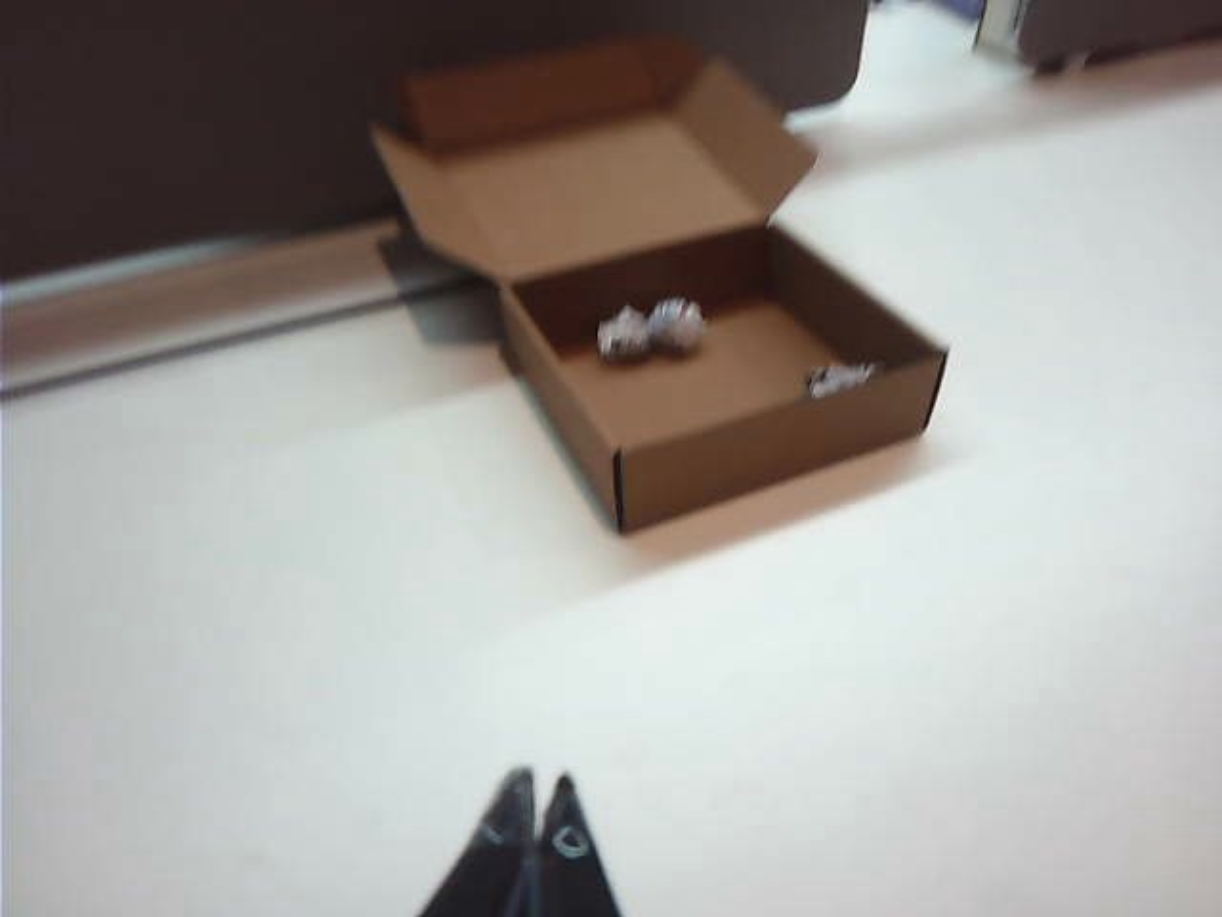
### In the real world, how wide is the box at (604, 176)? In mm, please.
~261 mm

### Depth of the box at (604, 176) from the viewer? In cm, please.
~65.7 cm

